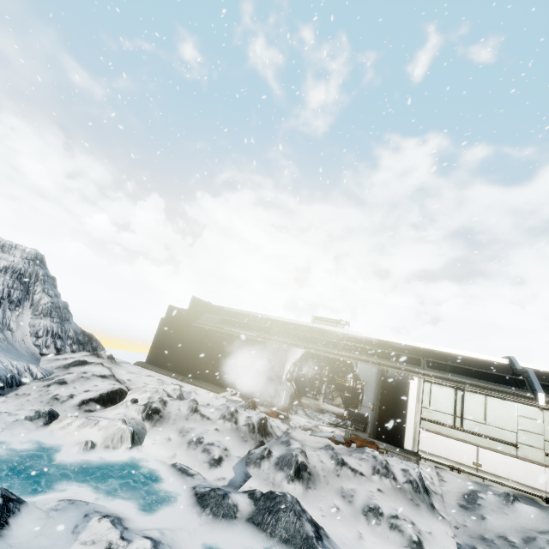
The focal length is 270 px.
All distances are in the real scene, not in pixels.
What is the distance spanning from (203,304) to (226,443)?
12.7 meters

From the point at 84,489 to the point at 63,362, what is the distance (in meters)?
8.87

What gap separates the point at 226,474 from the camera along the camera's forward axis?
278 inches

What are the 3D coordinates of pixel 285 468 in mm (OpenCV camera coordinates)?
(287, 5195, 7340)

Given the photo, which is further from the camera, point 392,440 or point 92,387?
point 392,440

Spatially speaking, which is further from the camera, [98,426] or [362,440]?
[362,440]

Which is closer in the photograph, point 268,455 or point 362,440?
point 268,455

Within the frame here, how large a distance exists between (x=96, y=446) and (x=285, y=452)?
16.4 ft

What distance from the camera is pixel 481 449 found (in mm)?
9633

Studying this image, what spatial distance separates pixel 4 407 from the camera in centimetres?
818

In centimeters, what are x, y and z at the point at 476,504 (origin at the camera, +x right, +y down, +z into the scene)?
(555, 633, 755)

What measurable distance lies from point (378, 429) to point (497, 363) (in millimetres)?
6537

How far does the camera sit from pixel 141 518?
16.9 ft

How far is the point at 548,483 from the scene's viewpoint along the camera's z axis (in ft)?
28.8

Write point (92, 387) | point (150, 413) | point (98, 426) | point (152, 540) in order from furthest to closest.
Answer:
point (92, 387) → point (150, 413) → point (98, 426) → point (152, 540)

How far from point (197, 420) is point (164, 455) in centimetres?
160

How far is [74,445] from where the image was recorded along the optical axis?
6875 mm

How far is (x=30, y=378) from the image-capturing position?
1016cm

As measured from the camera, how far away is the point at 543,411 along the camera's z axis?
30.9ft

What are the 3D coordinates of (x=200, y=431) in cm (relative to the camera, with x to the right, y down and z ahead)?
(-229, 486, 847)

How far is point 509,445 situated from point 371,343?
6200 millimetres

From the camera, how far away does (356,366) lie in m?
11.3

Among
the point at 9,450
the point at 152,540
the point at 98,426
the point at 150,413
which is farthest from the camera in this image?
the point at 150,413
